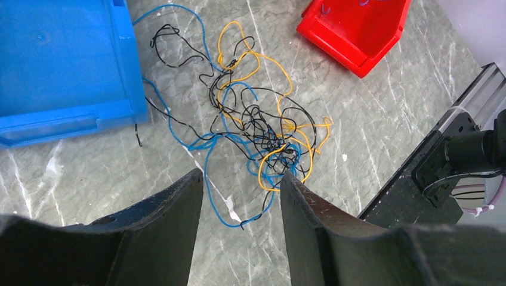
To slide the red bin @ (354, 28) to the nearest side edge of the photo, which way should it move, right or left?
Right.
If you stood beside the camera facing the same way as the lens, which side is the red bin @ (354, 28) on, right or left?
Right.
